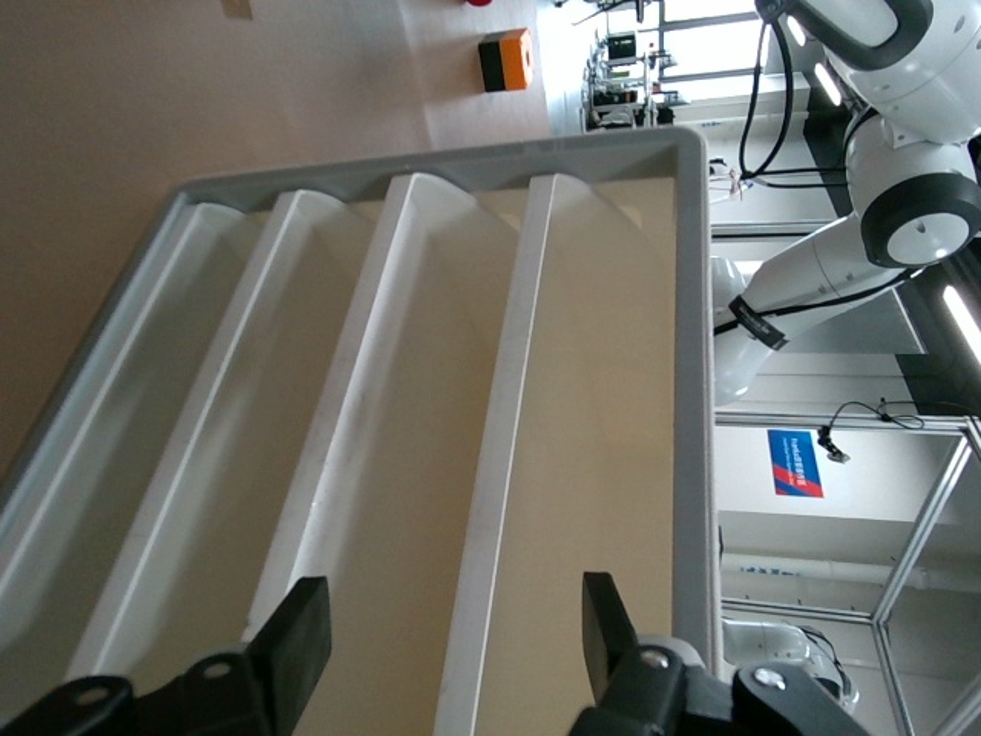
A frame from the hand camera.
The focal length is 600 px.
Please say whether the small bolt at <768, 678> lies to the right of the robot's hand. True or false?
true

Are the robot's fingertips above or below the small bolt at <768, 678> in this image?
above

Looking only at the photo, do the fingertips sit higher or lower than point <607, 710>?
higher

